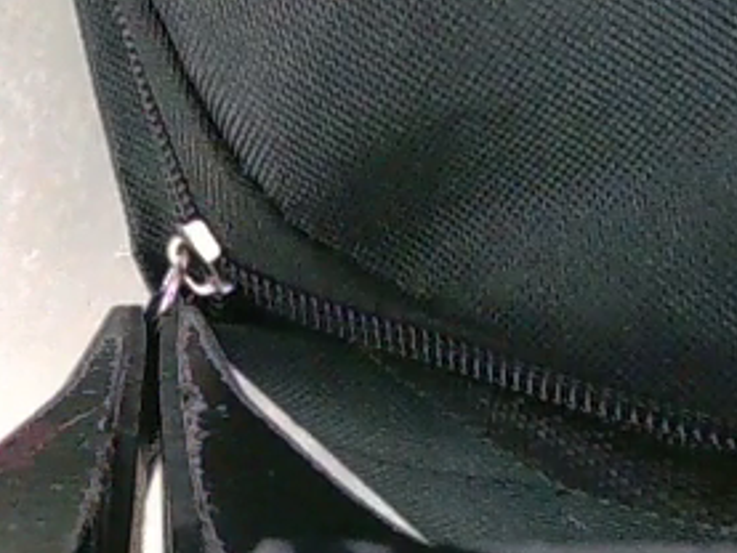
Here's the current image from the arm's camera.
<question>In the actual world, the spot at pixel (586, 432) is how far from the spot at pixel (179, 187)? [m] Leave out the unit.</question>
<answer>0.062</answer>
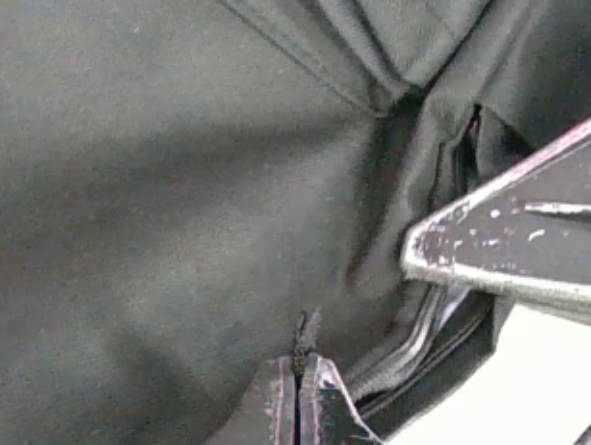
<question>In the actual world, the spot at pixel (197, 33) is how far from the spot at pixel (359, 261)? [m] Leave out the unit.</question>
<answer>0.085</answer>
